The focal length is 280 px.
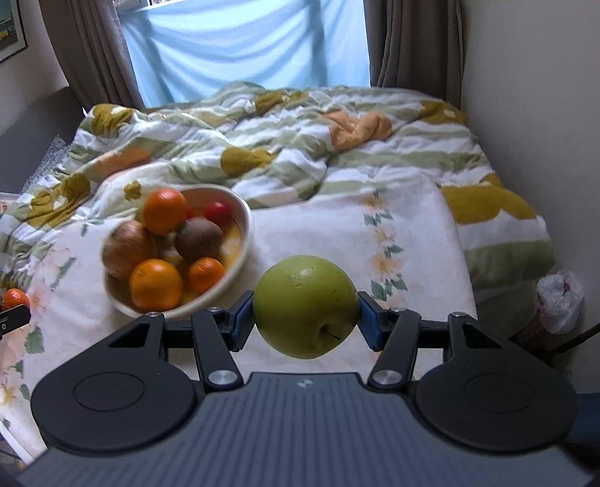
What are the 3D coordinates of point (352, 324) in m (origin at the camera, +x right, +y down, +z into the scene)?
(0.022, 0.042, 0.117)

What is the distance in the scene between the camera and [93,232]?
1.239 ft

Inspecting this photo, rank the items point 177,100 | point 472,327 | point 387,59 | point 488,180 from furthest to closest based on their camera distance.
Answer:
1. point 177,100
2. point 387,59
3. point 488,180
4. point 472,327

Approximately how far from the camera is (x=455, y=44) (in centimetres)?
87.1

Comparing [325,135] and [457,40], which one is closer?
[325,135]

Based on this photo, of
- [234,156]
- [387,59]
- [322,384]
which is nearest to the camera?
[322,384]

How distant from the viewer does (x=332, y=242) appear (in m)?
0.309

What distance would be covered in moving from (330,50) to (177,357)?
1444 mm

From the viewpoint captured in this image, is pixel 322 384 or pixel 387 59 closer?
pixel 322 384

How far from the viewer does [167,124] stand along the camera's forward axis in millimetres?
858

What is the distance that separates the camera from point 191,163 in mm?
747

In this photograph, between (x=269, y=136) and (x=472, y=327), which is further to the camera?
(x=269, y=136)

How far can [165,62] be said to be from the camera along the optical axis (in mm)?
1232

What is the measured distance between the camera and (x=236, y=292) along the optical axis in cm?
27.6

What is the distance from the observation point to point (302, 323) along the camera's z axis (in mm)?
109

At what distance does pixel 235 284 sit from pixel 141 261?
10.6cm

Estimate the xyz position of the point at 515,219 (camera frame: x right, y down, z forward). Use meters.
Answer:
(0.377, -0.019, 0.390)

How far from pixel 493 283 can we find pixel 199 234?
1.482 feet

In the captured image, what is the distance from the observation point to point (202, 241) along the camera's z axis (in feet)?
0.910

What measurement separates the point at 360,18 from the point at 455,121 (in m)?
0.745

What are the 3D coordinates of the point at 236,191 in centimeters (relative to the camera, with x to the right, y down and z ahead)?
(-14.7, -8.4, 59.7)

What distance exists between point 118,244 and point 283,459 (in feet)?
0.937

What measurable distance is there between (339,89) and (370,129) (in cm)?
42.1
